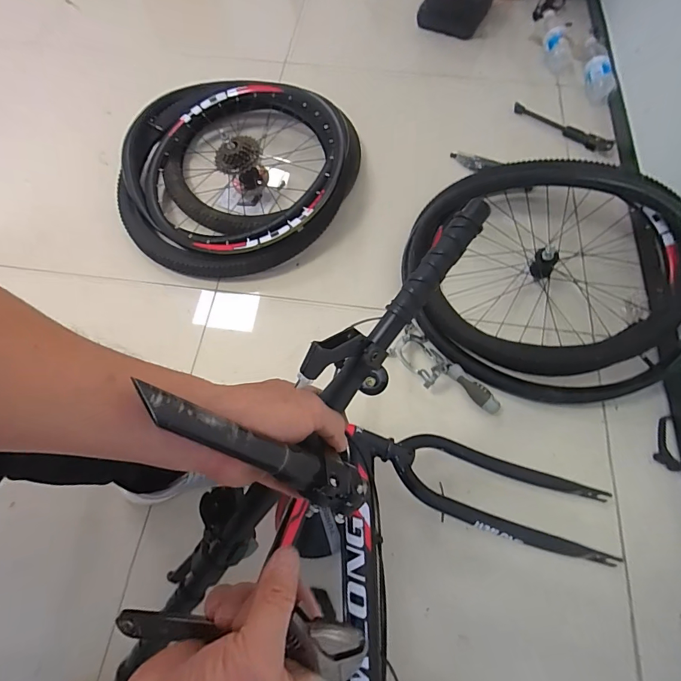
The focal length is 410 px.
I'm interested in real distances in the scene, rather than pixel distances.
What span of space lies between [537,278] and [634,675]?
653 millimetres

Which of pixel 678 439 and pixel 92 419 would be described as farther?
pixel 678 439

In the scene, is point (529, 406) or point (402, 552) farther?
point (529, 406)

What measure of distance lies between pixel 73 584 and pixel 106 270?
62.9 cm

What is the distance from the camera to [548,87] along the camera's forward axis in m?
1.093

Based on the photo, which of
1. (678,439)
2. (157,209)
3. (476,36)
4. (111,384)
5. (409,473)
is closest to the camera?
(111,384)

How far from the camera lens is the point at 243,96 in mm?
998

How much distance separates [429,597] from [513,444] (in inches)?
11.29

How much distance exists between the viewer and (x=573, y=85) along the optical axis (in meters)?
1.108

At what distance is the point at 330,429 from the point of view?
330 mm

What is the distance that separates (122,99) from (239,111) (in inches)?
56.87

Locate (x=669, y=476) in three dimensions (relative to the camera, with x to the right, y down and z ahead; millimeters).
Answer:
(567, 234, 697)

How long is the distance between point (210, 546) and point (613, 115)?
1324 mm

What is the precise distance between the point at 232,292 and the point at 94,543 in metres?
0.549

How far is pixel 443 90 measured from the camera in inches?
43.95

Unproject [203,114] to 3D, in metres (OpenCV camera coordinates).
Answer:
(-0.342, -0.565, 1.013)

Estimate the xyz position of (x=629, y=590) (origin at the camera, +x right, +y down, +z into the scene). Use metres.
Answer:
(0.446, 0.386, 0.626)

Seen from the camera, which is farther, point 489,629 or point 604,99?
point 604,99

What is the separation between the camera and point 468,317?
830 millimetres

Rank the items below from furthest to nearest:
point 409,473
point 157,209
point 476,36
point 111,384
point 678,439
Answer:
point 476,36 > point 157,209 > point 678,439 > point 409,473 > point 111,384

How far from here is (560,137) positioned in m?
1.027

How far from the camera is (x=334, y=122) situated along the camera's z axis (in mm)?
894

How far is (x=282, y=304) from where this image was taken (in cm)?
86.7
